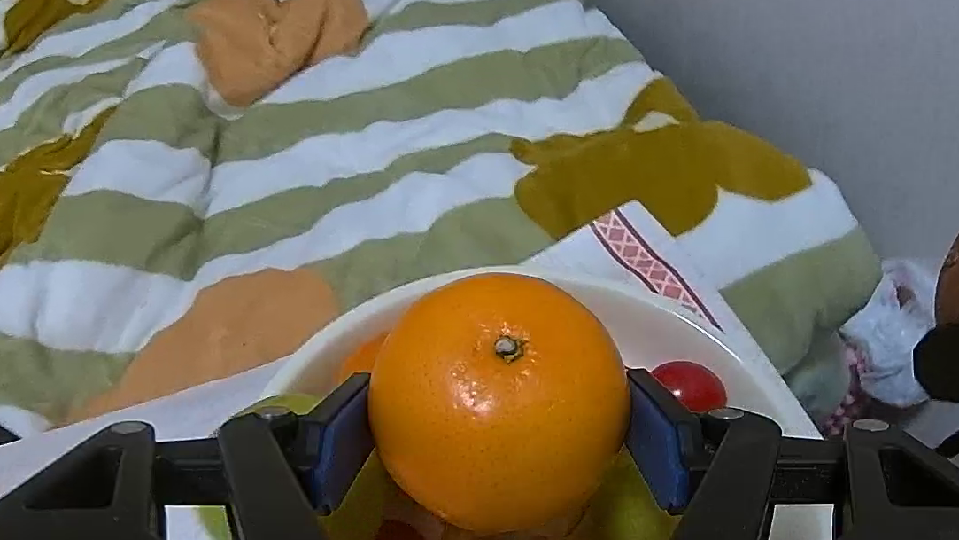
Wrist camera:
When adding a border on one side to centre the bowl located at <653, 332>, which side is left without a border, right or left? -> left
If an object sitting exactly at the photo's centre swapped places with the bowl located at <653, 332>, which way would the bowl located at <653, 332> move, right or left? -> left
